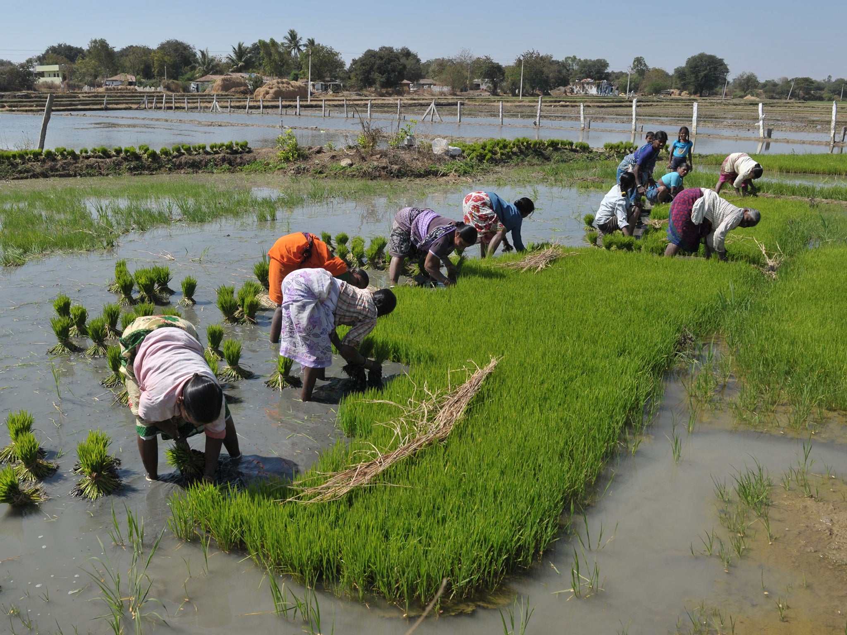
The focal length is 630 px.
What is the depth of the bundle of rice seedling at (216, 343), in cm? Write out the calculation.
Endpoints: (220, 325), (219, 357)
Real size ~ 26.2 cm
Apparent size = sqrt((220 - 219)**2 + (357 - 325)**2) = 32 px
Distance = focal length * real size / apparent size = 630 * 26.2 / 32 = 515.8 cm
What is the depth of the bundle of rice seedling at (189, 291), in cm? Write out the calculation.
Endpoints: (189, 275), (187, 306)
Real size ~ 30.5 cm
Apparent size = sqrt((189 - 187)**2 + (306 - 275)**2) = 31 px
Distance = focal length * real size / apparent size = 630 * 30.5 / 31 = 619.8 cm
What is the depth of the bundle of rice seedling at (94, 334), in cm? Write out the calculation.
Endpoints: (97, 317), (95, 356)
Real size ~ 32.6 cm
Apparent size = sqrt((97 - 95)**2 + (356 - 317)**2) = 39 px
Distance = focal length * real size / apparent size = 630 * 32.6 / 39 = 526.6 cm
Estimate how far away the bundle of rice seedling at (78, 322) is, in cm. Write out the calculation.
Endpoints: (78, 304), (79, 336)
Real size ~ 27.3 cm
Apparent size = sqrt((79 - 78)**2 + (336 - 304)**2) = 32 px
Distance = focal length * real size / apparent size = 630 * 27.3 / 32 = 537.5 cm
